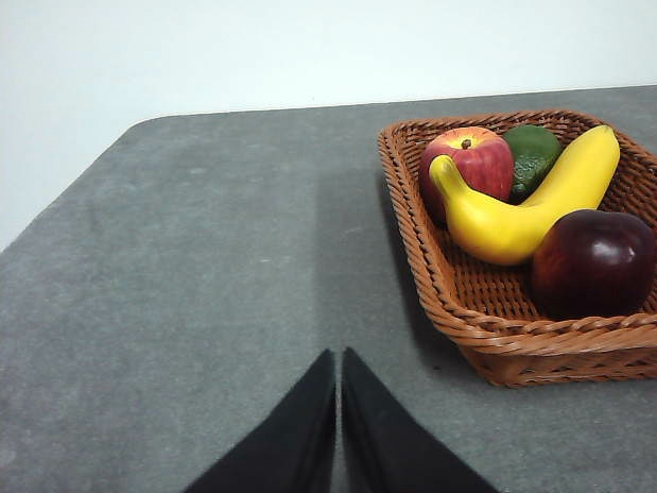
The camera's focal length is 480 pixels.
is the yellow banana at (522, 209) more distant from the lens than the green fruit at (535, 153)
No.
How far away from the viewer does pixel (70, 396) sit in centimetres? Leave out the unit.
27.7
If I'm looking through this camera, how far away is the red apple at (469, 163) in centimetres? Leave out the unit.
33.6
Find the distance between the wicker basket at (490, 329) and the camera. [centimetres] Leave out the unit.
21.3
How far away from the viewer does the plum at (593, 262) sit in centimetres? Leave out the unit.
25.0
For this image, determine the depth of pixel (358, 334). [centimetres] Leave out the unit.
30.2
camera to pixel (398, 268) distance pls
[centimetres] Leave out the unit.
35.8
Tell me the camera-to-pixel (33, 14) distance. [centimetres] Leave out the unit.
63.1
